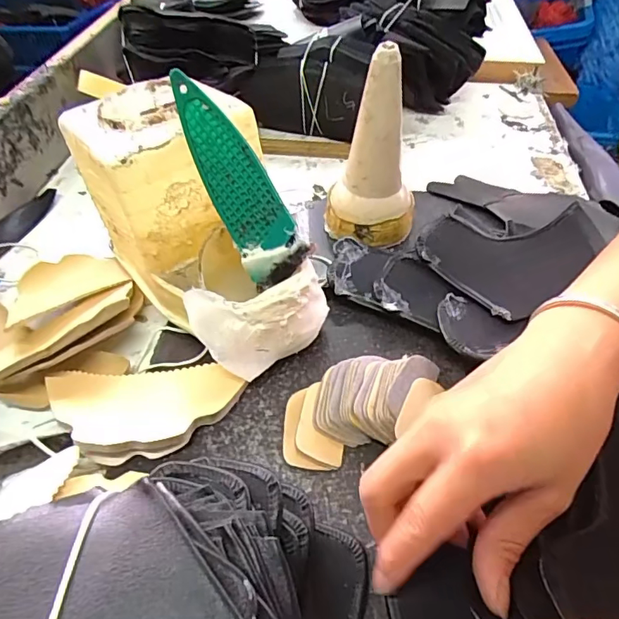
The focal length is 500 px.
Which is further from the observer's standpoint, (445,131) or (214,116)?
(445,131)

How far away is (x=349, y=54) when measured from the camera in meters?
0.522

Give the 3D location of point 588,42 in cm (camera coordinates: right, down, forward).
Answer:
(105.0, -100.3, 188.8)

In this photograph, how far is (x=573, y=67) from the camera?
1929mm

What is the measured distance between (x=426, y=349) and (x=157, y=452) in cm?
18.2

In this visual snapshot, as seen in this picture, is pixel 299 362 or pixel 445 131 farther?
pixel 445 131

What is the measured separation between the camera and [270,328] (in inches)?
11.77

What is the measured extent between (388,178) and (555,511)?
25.2cm

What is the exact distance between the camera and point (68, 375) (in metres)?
0.322

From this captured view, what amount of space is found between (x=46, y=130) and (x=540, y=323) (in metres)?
0.489

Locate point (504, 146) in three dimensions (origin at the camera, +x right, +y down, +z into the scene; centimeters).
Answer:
(21.7, -18.2, 56.0)

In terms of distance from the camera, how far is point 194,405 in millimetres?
294

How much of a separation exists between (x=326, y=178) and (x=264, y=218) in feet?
0.785

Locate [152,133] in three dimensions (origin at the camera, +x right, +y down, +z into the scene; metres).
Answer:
(-0.094, -0.105, 0.301)

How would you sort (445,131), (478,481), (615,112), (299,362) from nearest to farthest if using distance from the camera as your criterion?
1. (478,481)
2. (299,362)
3. (445,131)
4. (615,112)

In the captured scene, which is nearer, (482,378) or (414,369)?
(482,378)

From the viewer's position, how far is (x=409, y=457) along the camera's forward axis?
217 millimetres

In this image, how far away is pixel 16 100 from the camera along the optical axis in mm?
455

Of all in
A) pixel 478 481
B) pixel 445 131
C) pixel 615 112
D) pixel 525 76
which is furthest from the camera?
pixel 615 112

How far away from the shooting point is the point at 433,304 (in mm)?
340

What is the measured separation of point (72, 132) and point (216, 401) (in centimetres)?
20.3

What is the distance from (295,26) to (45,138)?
19.04 inches

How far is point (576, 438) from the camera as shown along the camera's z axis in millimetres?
210
